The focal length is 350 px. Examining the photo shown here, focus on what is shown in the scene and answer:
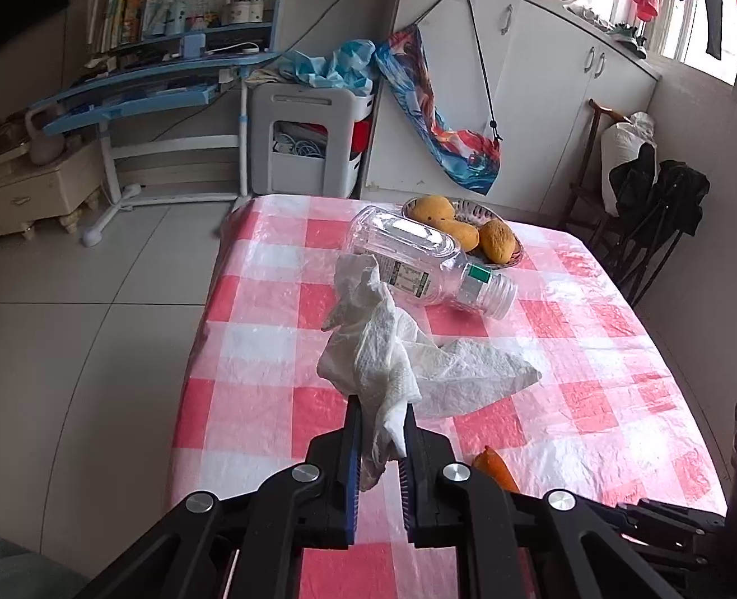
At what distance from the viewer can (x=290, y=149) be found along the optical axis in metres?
1.084

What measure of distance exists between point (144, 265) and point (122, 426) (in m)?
0.547

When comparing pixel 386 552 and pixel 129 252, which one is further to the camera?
pixel 129 252

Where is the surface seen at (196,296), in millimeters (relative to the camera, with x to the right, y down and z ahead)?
(-466, -12, 854)

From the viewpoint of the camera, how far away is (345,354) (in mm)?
136

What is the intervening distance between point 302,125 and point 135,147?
25.83 inches

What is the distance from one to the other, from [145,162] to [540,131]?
64.63 inches

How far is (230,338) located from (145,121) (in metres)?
1.383

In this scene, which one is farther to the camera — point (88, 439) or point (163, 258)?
point (163, 258)

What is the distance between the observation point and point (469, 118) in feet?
3.480

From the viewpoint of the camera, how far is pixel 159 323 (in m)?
0.769

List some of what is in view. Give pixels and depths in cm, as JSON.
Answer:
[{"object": "crumpled white tissue", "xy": [393, 358], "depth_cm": 12.6}]

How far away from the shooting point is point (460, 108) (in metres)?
1.033

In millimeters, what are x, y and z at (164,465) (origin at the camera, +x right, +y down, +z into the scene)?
(-396, 312, 523)

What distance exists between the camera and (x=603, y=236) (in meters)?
1.189

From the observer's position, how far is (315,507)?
68 millimetres

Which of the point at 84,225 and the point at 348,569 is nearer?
the point at 348,569

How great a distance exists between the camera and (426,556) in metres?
0.155
